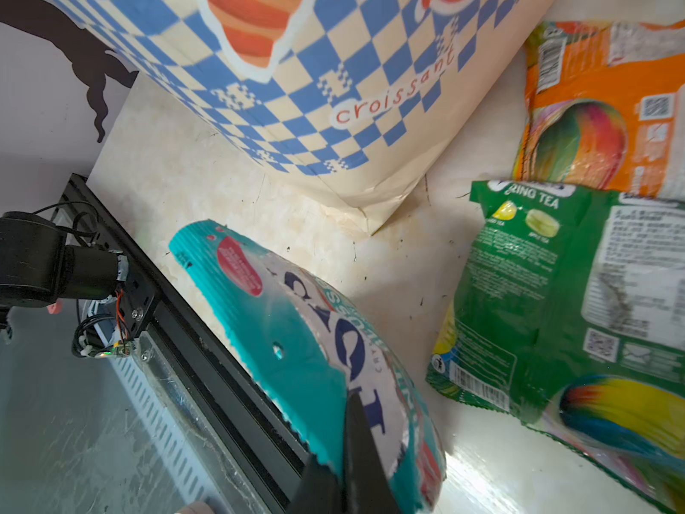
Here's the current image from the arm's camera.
Say how far the orange packet at (654, 112) is from the teal packet at (299, 333). [cm]
20.8 cm.
Say how far the surface at (222, 310) is from the surface at (50, 131). [cm]
71.1 cm.
Say how far the surface at (677, 388) is from the surface at (471, 31). [cm]
16.5 cm.
Say how far the surface at (430, 104) is from the surface at (236, 30). [cm]
9.4 cm.
